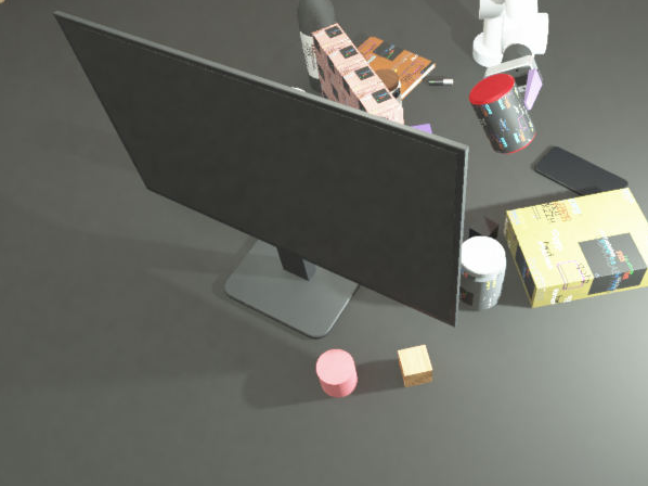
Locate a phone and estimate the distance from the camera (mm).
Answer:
(578, 174), 1240 mm

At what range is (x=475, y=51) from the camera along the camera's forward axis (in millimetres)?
1446

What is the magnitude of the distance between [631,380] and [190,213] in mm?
837

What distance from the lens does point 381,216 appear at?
2.835 ft

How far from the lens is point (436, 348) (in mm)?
1083

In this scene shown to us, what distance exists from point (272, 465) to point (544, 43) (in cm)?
85.6

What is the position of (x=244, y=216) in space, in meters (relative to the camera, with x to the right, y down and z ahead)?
(-0.131, -0.044, 1.093)

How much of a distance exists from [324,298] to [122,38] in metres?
0.53

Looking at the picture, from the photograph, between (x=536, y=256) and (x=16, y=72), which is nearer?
(x=536, y=256)

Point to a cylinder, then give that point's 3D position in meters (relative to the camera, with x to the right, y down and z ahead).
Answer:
(336, 372), at (0.019, 0.199, 1.027)

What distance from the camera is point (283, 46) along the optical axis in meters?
1.58

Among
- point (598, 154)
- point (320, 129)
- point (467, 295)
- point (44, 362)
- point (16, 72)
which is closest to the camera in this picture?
point (320, 129)

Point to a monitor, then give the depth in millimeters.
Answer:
(287, 179), 924 millimeters

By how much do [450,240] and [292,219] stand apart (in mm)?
280

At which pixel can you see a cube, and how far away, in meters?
(415, 366), 1.024 meters

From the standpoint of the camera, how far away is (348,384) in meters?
1.03

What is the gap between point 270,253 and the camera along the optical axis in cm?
122.5

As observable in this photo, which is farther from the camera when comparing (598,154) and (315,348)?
(598,154)

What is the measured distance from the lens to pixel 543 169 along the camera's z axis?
1.26 meters

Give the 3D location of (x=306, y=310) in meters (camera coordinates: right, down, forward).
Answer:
(-0.031, 0.116, 1.145)

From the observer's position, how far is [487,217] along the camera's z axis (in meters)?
1.22
